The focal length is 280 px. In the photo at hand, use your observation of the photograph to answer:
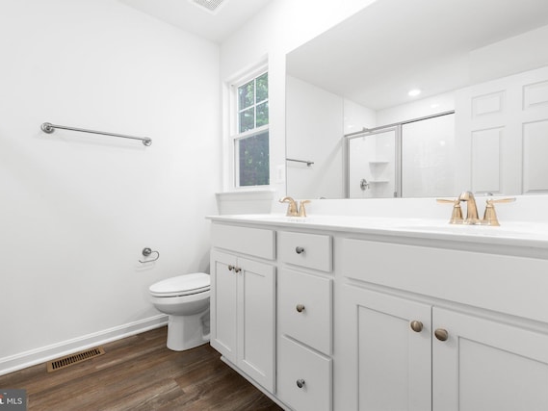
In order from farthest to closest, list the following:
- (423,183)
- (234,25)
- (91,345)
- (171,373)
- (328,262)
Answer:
(234,25) → (91,345) → (171,373) → (423,183) → (328,262)

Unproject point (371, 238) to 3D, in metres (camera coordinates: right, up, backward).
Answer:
(0.32, -0.11, -0.94)

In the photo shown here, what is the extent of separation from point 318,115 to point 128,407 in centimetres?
185

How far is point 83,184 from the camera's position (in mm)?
1863

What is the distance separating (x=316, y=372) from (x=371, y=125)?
119cm

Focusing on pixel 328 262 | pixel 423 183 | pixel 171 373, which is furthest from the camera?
pixel 171 373

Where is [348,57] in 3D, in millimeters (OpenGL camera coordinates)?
(409, 819, -1577)

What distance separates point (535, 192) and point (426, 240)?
0.61 meters

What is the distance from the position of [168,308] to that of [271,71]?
5.81 feet

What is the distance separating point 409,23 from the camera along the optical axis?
1336 millimetres

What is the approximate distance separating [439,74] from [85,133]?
208cm

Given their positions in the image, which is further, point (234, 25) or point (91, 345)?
point (234, 25)

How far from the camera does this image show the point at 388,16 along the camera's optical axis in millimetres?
1396

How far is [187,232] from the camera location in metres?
2.36

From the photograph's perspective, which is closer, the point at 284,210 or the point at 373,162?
the point at 373,162

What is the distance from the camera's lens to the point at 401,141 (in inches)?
55.6

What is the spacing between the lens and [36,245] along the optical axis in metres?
1.70

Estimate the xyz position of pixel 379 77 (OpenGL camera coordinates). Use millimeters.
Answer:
(539, 653, -1460)

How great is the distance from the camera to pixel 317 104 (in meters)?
1.76

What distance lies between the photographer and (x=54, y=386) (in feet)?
4.89

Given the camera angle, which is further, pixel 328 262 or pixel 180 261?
pixel 180 261

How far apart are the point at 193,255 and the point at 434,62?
6.85 feet

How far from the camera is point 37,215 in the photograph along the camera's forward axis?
66.9 inches
